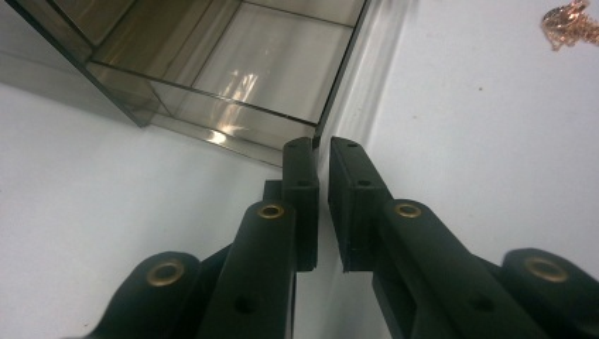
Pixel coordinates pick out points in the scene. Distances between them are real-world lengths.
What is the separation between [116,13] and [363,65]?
0.323 feet

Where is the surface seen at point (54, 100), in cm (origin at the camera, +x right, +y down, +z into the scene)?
(-11.6, -3.3, 14.4)

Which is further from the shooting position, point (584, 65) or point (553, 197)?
point (584, 65)

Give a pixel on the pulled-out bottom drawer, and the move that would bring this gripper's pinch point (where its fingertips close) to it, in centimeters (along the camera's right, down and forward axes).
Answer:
(233, 78), offset (-4.0, -4.4, 3.0)

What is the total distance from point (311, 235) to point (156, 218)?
6.9 centimetres

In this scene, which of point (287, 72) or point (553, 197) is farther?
point (287, 72)

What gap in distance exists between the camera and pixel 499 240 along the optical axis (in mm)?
105

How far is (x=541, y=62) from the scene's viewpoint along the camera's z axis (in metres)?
0.133

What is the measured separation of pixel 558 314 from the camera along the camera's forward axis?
4.8cm

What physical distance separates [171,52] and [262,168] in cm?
7.8

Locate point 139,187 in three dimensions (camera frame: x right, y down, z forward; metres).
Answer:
(-0.065, 0.007, 0.123)

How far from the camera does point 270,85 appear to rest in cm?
13.8

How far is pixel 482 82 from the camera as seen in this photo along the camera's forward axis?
131 millimetres

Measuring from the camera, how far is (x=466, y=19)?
0.479 feet

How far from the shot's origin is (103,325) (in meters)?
0.047

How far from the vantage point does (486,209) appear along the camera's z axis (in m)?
0.110

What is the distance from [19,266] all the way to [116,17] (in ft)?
0.323
